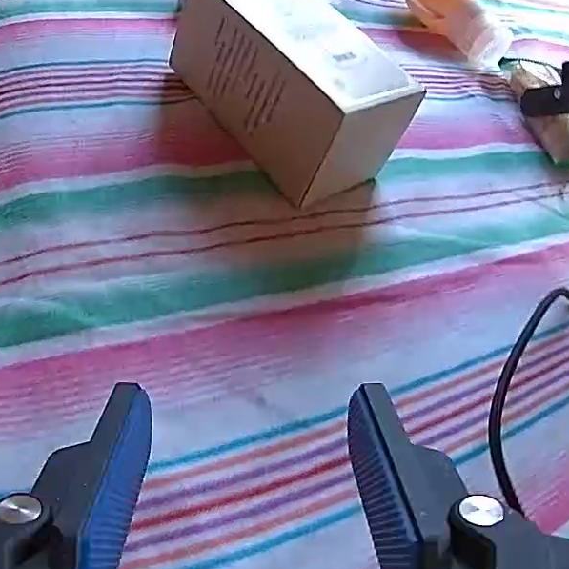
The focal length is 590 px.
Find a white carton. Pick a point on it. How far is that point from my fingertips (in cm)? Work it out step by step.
Where the fingertips would meet: at (246, 392), depth: about 13.1 cm
White carton: at (295, 81), depth: about 20.6 cm
Forward = object depth - fingertip depth = 20.6 - 13.1 = 7.5 cm
Right of the fingertips: about 1.8 cm
Down from the fingertips: about -9.2 cm
Distance = sqrt(forward^2 + right^2 + down^2) = sqrt(7.5^2 + 1.8^2 + (-9.2)^2) = 12.0 cm
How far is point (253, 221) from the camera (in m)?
0.217
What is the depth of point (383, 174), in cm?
25.5
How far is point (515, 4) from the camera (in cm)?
45.9
